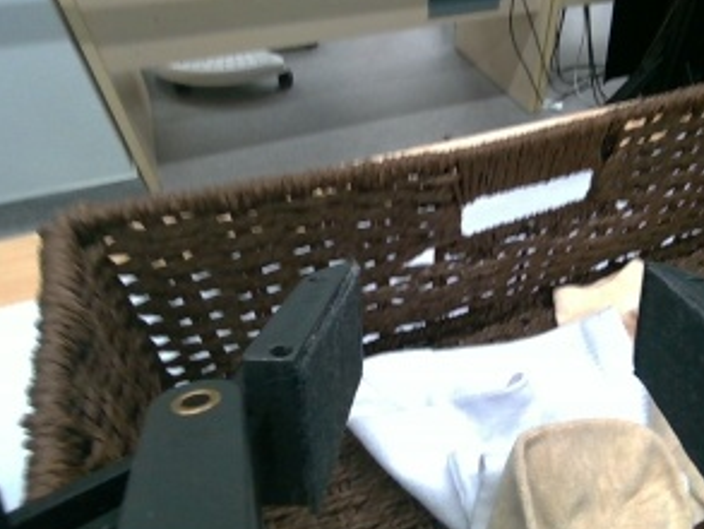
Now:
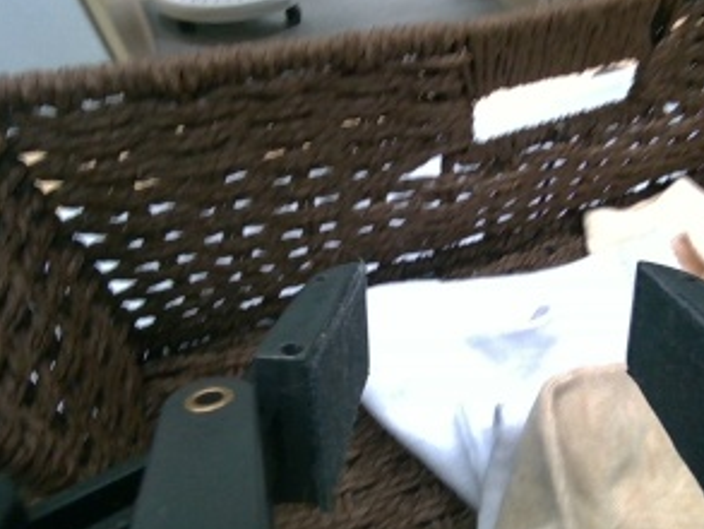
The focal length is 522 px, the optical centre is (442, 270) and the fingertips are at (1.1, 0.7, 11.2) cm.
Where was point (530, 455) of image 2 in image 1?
[507, 494]
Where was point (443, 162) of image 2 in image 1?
[436, 253]
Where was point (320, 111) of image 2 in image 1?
[341, 218]
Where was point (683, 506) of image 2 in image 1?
out of view
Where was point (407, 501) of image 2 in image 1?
out of view
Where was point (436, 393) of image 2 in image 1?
[430, 443]
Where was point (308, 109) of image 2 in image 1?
[332, 217]
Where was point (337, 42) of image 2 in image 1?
[358, 170]
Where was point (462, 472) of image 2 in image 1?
[454, 511]
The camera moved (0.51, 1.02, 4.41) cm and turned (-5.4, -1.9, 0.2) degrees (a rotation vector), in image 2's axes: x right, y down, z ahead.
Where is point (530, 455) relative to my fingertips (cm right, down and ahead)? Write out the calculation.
Match in image 1: (507, 494)
Lens distortion: small
Without the rotation = (507, 494) rotated by (5.4, 1.9, -0.2) degrees = (523, 438)
Disparity in y = 438 − 455 = -17 px
Pixels from centre = 438 − 270 = 168 px
Depth = (focal length × move down − pixels from centre × move ahead) / disparity = (522 × 1.02 − 168 × 4.41) / (-17) = (532.44 − 740.88) / (-17) = -208.44 / (-17) = 12.3 cm
Right of the camera = (x − centre x) × depth / focal length = (530 − 442) × 12.3 / 522 = 2.1 cm
Down from the camera = (y − centre y) × depth / focal length = (455 − 270) × 12.3 / 522 = 4.4 cm
From the fingertips = (right, down, depth) − fingertips = (2.1, 4.4, 12.3) − (1.1, 0.7, 11.2) = (1.0, 3.7, 1.1) cm
Would the fingertips close on that exact spot? no
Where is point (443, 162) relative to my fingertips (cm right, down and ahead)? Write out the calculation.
Match in image 1: (436, 253)
Lens distortion: small
Without the rotation = (436, 253) rotated by (5.4, 1.9, -0.2) degrees = (453, 203)
Disparity in y = 203 − 162 = 41 px
Pixels from centre = 203 − 270 = -67 px
Depth = (focal length × move down − pixels from centre × move ahead) / disparity = (522 × 1.02 − (-67) × 4.41) / 41 = (532.44 − (-295.47)) / 41 = 827.91 / 41 = 20.2 cm
Right of the camera = (x − centre x) × depth / focal length = (443 − 442) × 20.2 / 522 = 0.0 cm
Down from the camera = (y − centre y) × depth / focal length = (162 − 270) × 20.2 / 522 = -4.2 cm
From the fingertips = (right, down, depth) − fingertips = (0.0, -4.2, 20.2) − (1.1, 0.7, 11.2) = (-1.1, -4.9, 9.0) cm
Would the fingertips close on that exact spot? no
